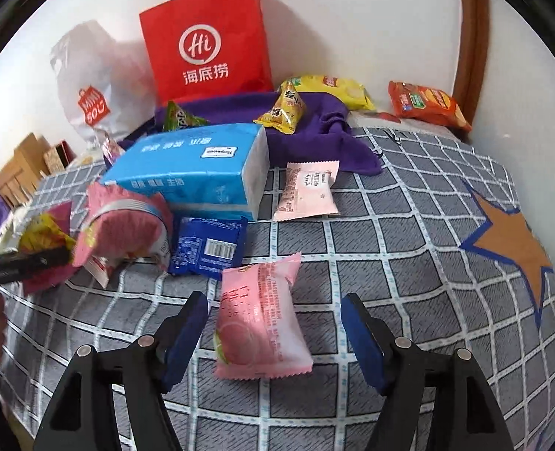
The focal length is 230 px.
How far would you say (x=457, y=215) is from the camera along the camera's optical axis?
0.588 ft

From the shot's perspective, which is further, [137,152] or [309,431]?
[137,152]

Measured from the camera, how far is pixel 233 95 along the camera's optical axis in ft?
1.228

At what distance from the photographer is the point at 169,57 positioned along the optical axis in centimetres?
31.7

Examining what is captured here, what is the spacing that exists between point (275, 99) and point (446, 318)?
39.8cm

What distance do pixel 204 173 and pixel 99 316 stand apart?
14.0 cm

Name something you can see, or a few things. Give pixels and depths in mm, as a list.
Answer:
- torn pink bag (121, 225): 126 mm
- bedspread (400, 243): 164 mm
- pink peach packet (258, 317): 93 mm
- dark blue packet (207, 247): 160 mm
- blue tissue pack (196, 169): 159 mm
- pale pink packet (307, 191): 191 mm

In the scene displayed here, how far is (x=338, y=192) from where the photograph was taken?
212 millimetres

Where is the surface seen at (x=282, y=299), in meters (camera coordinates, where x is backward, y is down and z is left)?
(-0.098, 0.033, -0.002)

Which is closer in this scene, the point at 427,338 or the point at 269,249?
the point at 427,338

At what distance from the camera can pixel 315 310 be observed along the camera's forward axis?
136 millimetres

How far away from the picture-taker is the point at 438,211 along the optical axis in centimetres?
18.5

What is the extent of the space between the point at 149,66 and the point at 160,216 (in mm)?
486

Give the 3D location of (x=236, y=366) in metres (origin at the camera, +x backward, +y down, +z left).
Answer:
(-0.085, 0.061, 0.018)

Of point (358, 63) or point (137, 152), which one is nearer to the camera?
point (137, 152)

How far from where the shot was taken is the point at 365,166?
230 millimetres

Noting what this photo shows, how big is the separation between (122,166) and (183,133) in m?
0.069

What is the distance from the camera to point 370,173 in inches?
9.00
